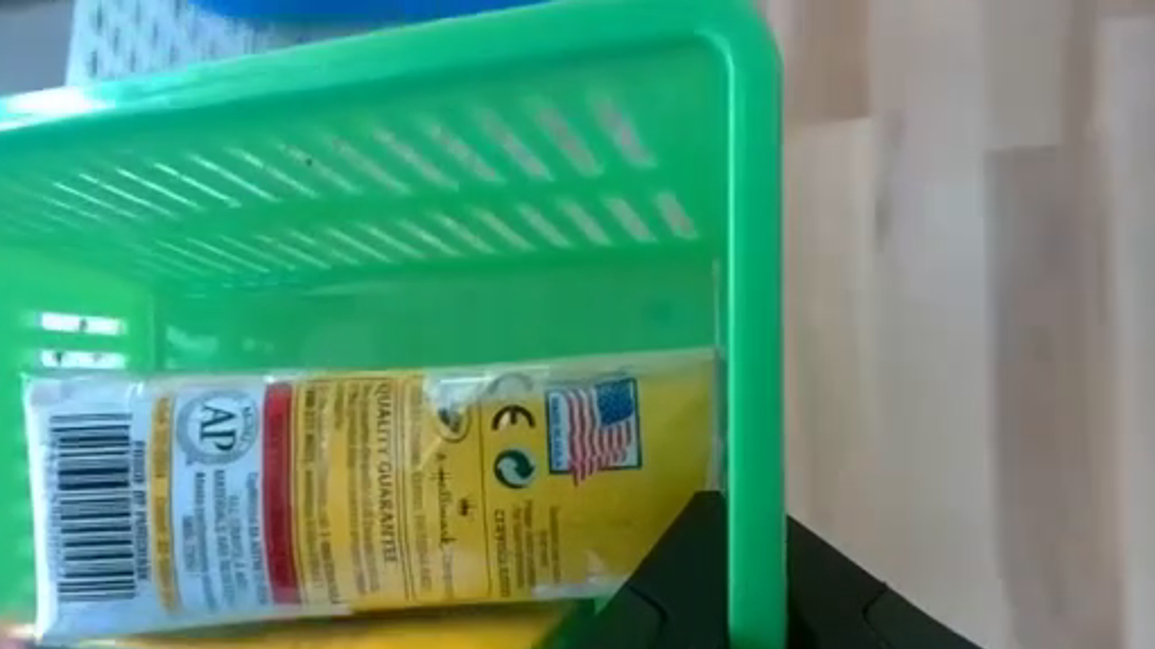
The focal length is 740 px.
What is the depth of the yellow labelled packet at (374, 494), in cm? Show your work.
Actual span ≈ 4.1 cm
Edges: (369, 372), (380, 609)
Span in pixels = √((380 − 369)² + (609 − 372)²) = 237 px
Depth = focal length × actual span / span in pixels = 740 × 4.1 / 237 = 12.8 cm
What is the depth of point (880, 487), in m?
0.29
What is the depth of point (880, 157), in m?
0.31
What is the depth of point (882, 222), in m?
0.30
